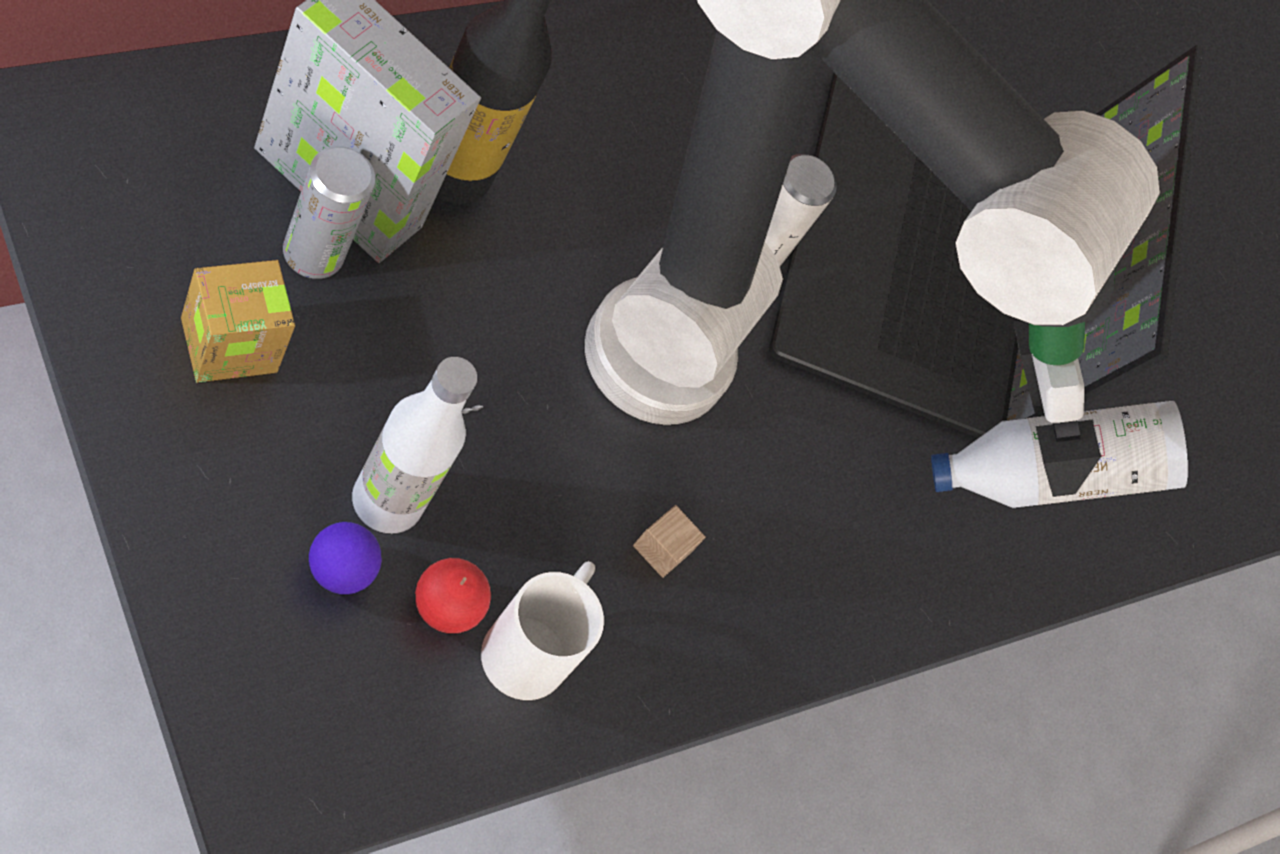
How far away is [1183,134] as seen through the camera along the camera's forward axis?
1.841m

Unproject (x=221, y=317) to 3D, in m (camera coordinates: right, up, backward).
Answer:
(-0.329, 0.086, -1.598)

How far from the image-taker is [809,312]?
1.878m

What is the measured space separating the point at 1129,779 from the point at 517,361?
3.958 ft

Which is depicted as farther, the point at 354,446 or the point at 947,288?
the point at 947,288

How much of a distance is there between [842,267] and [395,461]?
550 millimetres

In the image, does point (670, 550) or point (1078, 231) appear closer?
point (1078, 231)

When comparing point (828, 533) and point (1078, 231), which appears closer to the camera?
point (1078, 231)

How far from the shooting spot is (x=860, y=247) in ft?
6.333

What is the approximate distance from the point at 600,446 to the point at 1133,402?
558mm

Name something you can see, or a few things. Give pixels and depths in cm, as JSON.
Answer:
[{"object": "mug", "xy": [550, 627], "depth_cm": 166.4}, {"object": "bottle", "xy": [1122, 468], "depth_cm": 157.7}]

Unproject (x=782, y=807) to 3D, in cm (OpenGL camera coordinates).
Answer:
(16.9, -45.2, -241.2)

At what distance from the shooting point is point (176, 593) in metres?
1.580

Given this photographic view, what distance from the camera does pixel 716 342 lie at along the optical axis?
1.666 metres

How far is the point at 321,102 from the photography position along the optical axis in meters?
1.661

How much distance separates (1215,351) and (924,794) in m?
0.725

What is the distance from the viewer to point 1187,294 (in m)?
2.057

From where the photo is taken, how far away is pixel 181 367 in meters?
1.663
